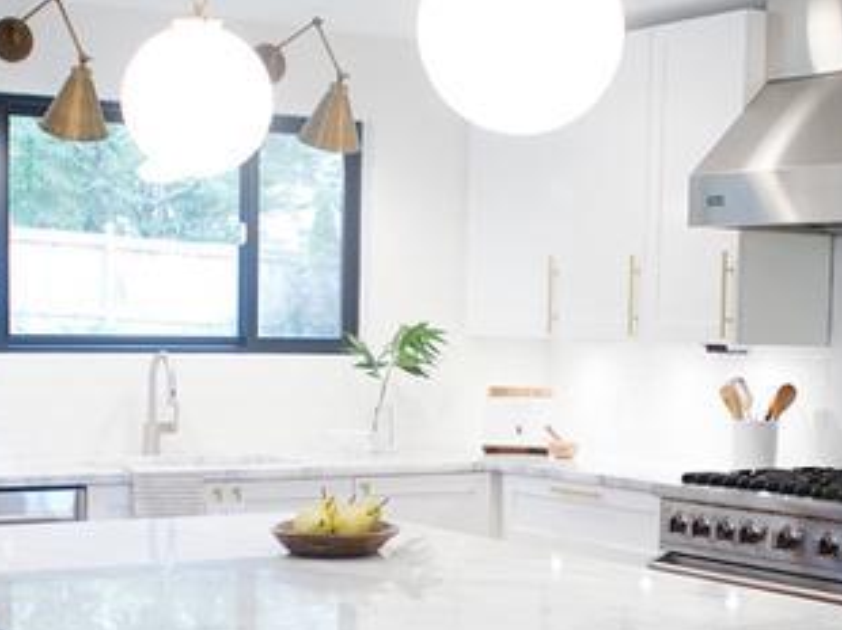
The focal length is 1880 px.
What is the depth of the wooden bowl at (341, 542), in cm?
378.5
